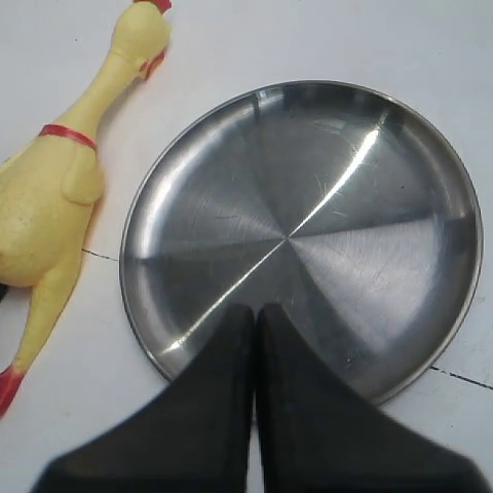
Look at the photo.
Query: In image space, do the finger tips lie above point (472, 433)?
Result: Yes.
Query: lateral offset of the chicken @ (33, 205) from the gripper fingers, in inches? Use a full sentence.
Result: The lateral shift required before the jaws line up with the chicken @ (33, 205) is 6.2 inches left.
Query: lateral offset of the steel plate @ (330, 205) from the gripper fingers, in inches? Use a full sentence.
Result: The lateral shift required before the jaws line up with the steel plate @ (330, 205) is 2.6 inches right.
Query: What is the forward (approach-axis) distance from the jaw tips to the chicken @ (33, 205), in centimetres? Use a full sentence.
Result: Measured along the approach axis, the fingertips are short of the chicken @ (33, 205) by 26.2 centimetres.
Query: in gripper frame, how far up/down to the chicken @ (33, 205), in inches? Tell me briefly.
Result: Shift 1.7 inches down.
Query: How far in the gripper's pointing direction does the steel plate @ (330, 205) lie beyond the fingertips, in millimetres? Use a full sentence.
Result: Looking down the gripper's axis, the fingertips are behind the steel plate @ (330, 205) by 270 millimetres.
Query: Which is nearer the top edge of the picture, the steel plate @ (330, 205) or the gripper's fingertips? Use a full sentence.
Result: The steel plate @ (330, 205) is closer to the top edge than the gripper's fingertips.
